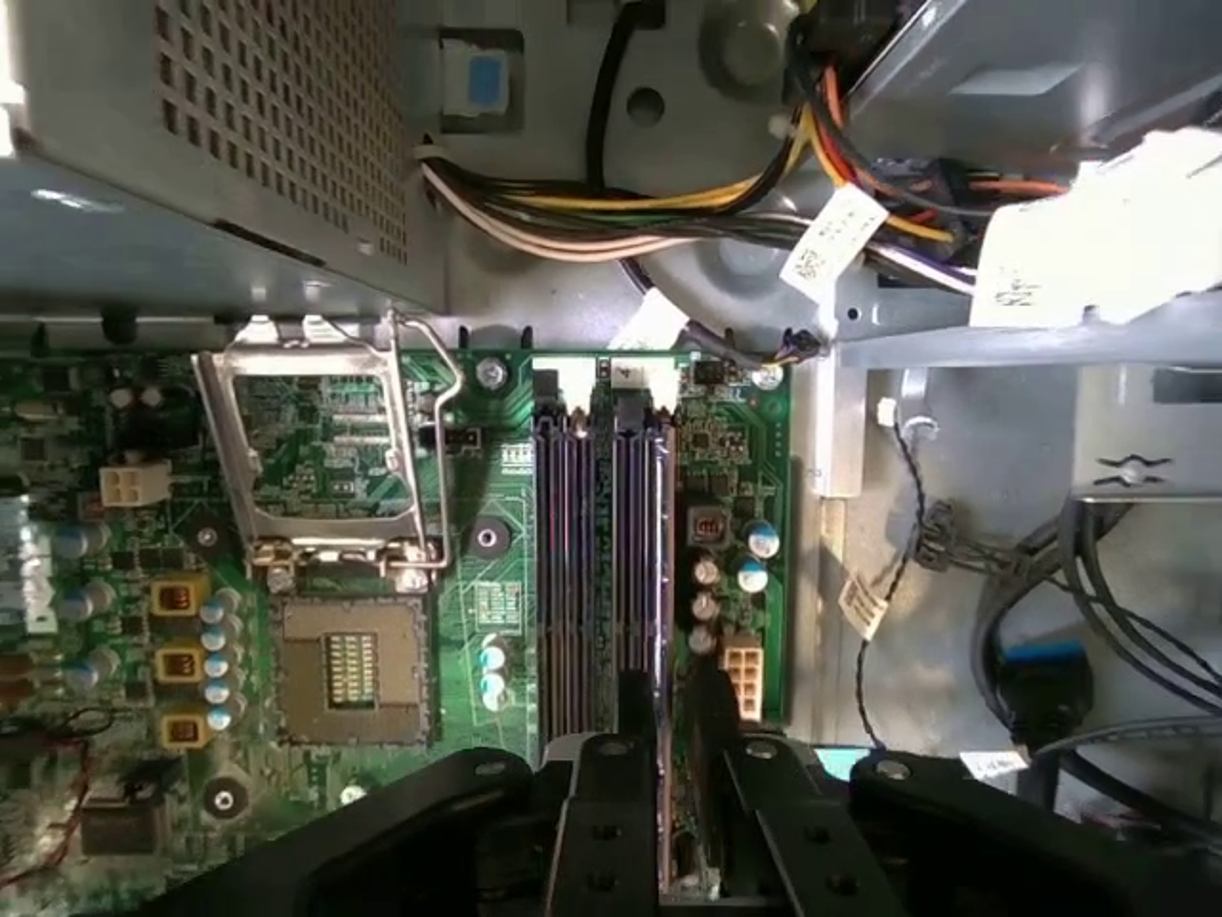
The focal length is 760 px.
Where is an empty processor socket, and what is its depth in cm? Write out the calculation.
Position in the image: (344, 660)
Opposite edges: (281, 670), (426, 670)
Apparent size = 426 - 281 = 145 px
True size ≈ 4.0 cm
Distance from the camera = focal length * true size / apparent size = 760 * 4.0 / 145 = 21.0 cm
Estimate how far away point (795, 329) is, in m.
0.206
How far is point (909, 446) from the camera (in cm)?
21.9
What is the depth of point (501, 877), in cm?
10.2
